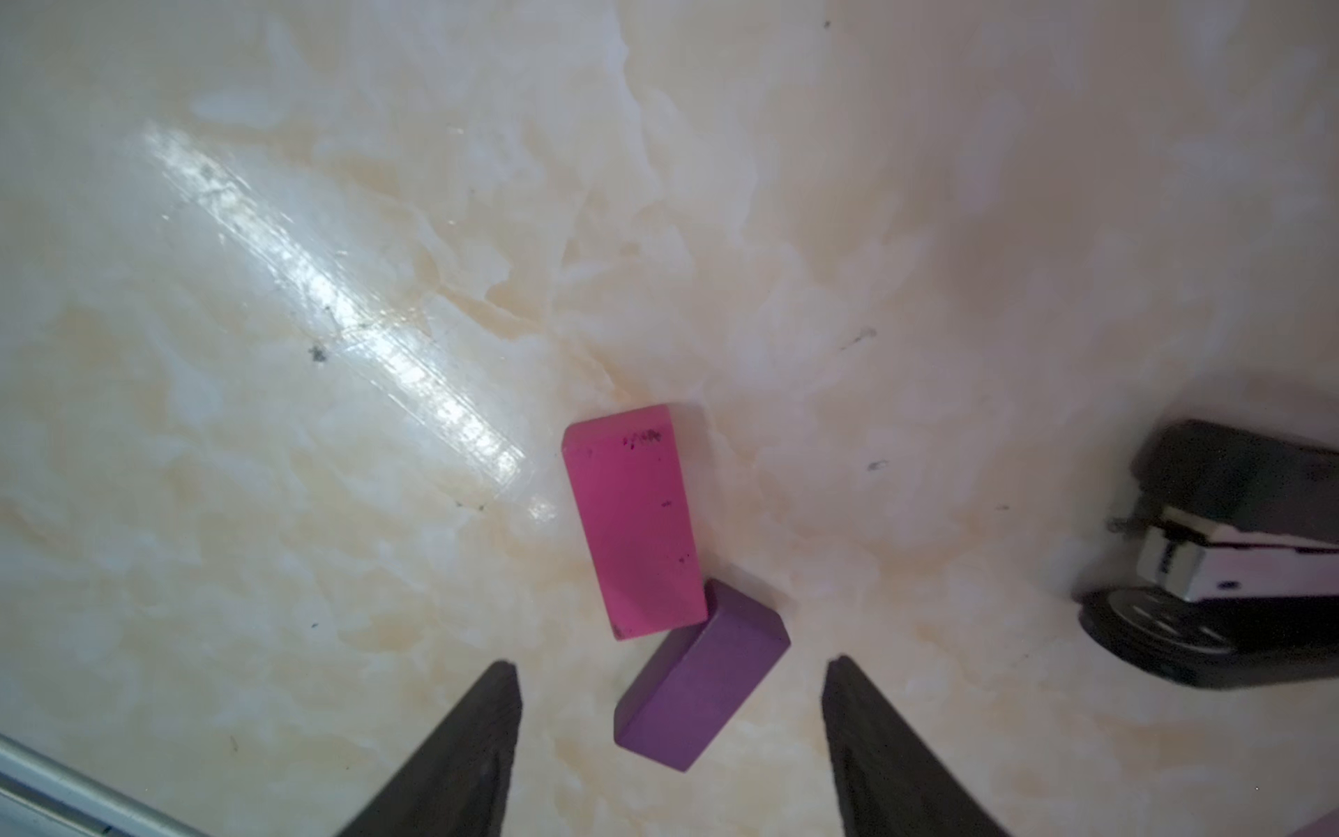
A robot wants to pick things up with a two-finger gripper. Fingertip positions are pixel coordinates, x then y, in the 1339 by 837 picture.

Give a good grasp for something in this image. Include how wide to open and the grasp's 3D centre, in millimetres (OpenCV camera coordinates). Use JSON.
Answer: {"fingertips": [[563, 590], [770, 555]], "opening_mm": 65, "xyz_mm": [1, 44, 145]}

